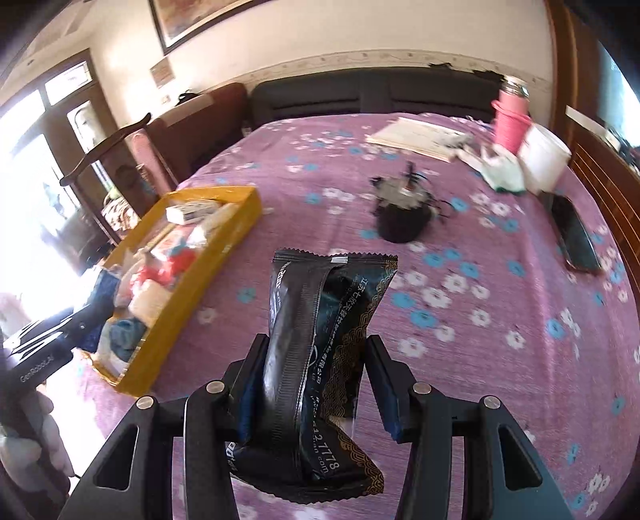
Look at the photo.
Can you tell how far the yellow box at (224, 248) is from the camera? Answer: Approx. 28.5 cm
What's the z-distance of the purple flowered tablecloth at (460, 320) from the camera? Answer: Approx. 19.1 cm
how far away is the black crinkly wrapper pack at (316, 340) from the camera in this shot Answer: Approx. 8.9 cm
Could you estimate how far point (499, 229) is from the camera? Answer: Approx. 24.3 cm
